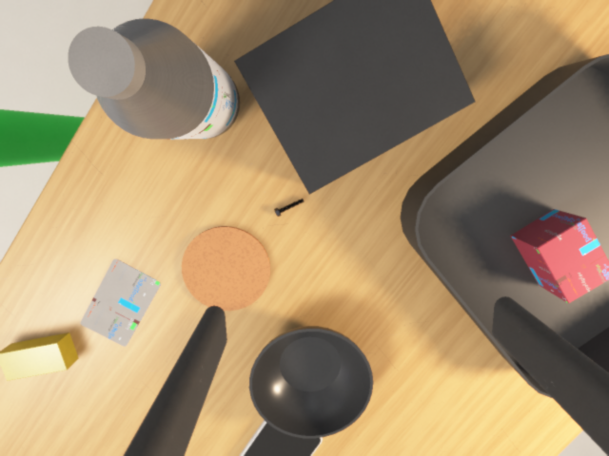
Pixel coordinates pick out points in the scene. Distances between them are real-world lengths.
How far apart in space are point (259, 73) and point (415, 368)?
344 millimetres

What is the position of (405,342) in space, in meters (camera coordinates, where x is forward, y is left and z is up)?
(0.430, -0.111, -0.125)

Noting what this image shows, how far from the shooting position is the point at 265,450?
449mm

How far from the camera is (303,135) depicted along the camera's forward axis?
0.316 m

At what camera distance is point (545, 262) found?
14.15 inches

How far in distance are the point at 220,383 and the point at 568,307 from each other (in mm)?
386

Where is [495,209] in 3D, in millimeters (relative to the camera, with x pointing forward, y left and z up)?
(395, -192, 19)

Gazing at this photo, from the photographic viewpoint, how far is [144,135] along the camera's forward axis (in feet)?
0.788

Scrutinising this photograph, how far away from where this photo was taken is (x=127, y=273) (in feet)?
1.333

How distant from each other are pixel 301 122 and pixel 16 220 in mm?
1156

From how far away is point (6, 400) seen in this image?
438mm

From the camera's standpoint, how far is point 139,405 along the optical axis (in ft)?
1.451

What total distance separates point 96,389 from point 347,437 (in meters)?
0.289

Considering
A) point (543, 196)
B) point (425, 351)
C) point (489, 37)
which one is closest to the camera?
point (489, 37)

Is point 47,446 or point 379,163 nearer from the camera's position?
point 379,163

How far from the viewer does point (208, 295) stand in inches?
16.14

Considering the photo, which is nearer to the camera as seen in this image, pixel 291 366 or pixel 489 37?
pixel 489 37
